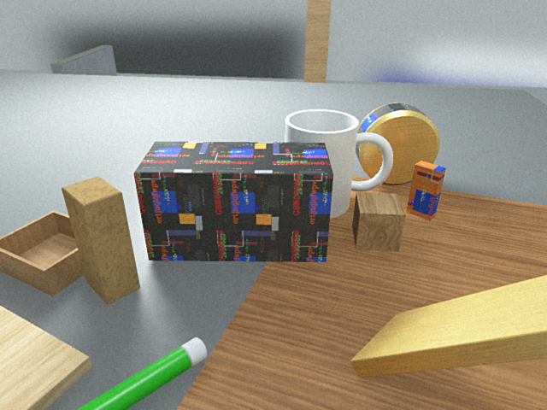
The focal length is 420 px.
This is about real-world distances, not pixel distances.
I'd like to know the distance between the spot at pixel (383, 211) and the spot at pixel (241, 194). Around 119 millimeters.
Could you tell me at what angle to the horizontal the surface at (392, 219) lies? Around 88 degrees.
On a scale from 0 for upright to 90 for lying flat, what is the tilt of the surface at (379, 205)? Around 90 degrees.
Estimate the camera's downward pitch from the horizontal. Around 30 degrees.
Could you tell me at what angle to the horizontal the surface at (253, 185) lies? Around 90 degrees.
